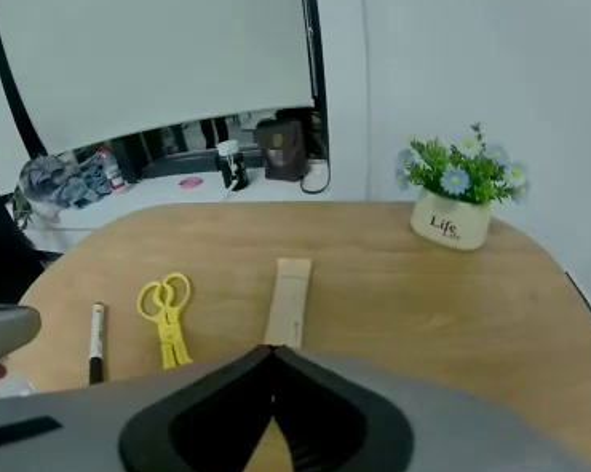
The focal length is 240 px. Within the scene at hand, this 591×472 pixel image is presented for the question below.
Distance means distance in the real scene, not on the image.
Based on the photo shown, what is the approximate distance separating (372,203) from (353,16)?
0.397 metres

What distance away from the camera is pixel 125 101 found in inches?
29.17

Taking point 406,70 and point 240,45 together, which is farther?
point 240,45

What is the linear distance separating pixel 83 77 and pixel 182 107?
578 millimetres

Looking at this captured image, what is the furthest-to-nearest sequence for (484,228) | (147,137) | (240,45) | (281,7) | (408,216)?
1. (147,137)
2. (240,45)
3. (281,7)
4. (408,216)
5. (484,228)

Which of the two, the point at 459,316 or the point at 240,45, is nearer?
the point at 459,316

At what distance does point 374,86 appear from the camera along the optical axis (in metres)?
0.474

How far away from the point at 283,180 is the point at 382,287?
1.882 feet

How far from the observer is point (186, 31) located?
0.561 metres

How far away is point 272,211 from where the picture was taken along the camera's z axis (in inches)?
19.79

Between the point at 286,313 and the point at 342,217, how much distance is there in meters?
0.235

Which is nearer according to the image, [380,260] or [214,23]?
[380,260]

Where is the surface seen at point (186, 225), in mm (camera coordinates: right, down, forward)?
(-236, -22, 490)

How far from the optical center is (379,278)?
0.324 meters

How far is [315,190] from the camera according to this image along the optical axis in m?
0.710

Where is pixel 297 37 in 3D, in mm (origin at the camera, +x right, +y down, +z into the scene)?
(16, -526, 532)

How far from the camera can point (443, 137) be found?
50.9 centimetres

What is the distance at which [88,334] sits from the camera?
10.41 inches

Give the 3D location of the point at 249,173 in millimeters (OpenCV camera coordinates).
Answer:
(-173, -244, 900)

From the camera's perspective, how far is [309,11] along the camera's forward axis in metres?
0.490

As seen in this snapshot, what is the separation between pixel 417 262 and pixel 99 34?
1.250m

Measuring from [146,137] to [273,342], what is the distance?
1231 millimetres

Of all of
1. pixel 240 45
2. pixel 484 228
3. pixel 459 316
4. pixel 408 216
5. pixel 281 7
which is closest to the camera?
pixel 459 316
